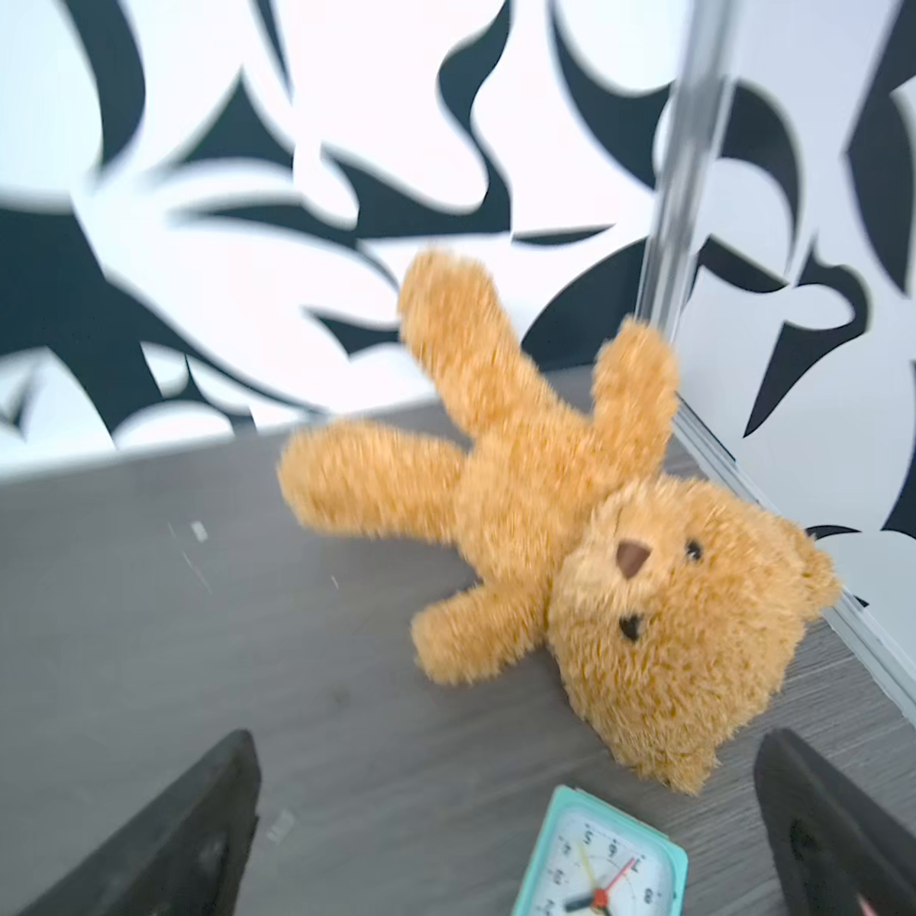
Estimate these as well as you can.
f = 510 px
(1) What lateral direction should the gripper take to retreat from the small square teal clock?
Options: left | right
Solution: left
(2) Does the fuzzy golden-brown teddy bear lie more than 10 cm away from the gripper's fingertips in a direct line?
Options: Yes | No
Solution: Yes
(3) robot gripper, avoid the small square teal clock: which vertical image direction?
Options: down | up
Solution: up
